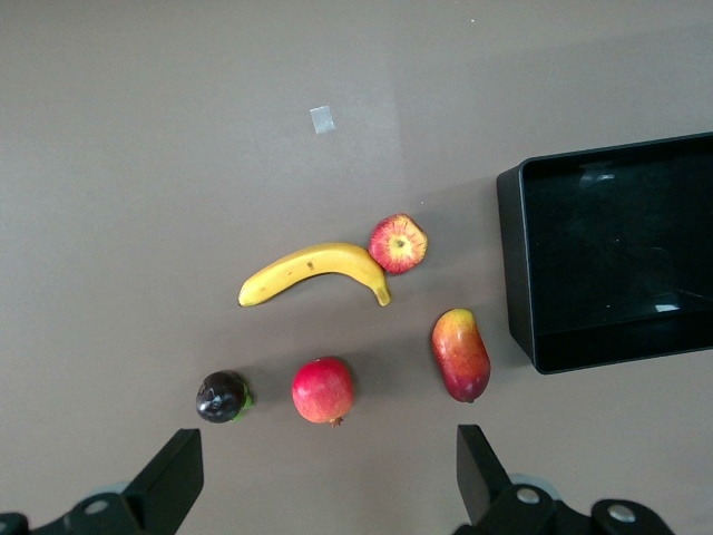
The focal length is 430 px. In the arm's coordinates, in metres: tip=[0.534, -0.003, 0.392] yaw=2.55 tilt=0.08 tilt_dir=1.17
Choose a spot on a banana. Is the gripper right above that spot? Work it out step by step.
Banana: at (313, 271)
Where the gripper would land: (347, 273)
Gap right in the picture ≈ -0.041 m
Gap up in the picture ≈ 0.003 m
Picture right, in the arm's axes = (cos(yaw), sin(yaw)) = (cos(2.55), sin(2.55)) = (-0.830, 0.558)
Picture up, in the arm's axes = (-sin(yaw), cos(yaw)) = (-0.558, -0.830)
Move = gap right × picture right + gap up × picture up = -0.041 × (-0.830, 0.558) + 0.003 × (-0.558, -0.830) = (0.032, -0.025) m
New position = tip + move = (0.534, -0.003) + (0.032, -0.025) = (0.566, -0.028) m
Distance to move = √(0.032² + (-0.025)²) = 0.041 m
Lined up (within 0.02 m)? 0.041 ≥ 0.02, so no
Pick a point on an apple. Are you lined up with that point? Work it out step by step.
Apple: at (398, 243)
Where the gripper would land: (347, 273)
Gap right in the picture ≈ 0.059 m
Gap up in the picture ≈ 0.037 m
Picture right, in the arm's axes = (cos(yaw), sin(yaw)) = (cos(2.55), sin(2.55)) = (-0.830, 0.558)
Picture up, in the arm's axes = (-sin(yaw), cos(yaw)) = (-0.558, -0.830)
Move = gap right × picture right + gap up × picture up = 0.059 × (-0.830, 0.558) + 0.037 × (-0.558, -0.830) = (-0.070, 0.002) m
New position = tip + move = (0.534, -0.003) + (-0.070, 0.002) = (0.464, -0.001) m
Distance to move = √((-0.070)² + 0.002²) = 0.070 m
Lined up (within 0.02 m)? 0.070 ≥ 0.02, so no
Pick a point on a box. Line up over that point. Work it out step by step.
Box: at (513, 268)
Where the gripper would land: (347, 273)
Gap right in the picture ≈ 0.202 m
Gap up in the picture ≈ 0.003 m
Picture right, in the arm's axes = (cos(yaw), sin(yaw)) = (cos(2.55), sin(2.55)) = (-0.830, 0.558)
Picture up, in the arm's axes = (-sin(yaw), cos(yaw)) = (-0.558, -0.830)
Move = gap right × picture right + gap up × picture up = 0.202 × (-0.830, 0.558) + 0.003 × (-0.558, -0.830) = (-0.169, 0.110) m
New position = tip + move = (0.534, -0.003) + (-0.169, 0.110) = (0.365, 0.107) m
Distance to move = √((-0.169)² + 0.110²) = 0.202 m
Lined up to begin with (within 0.02 m)? 0.202 ≥ 0.02, so no
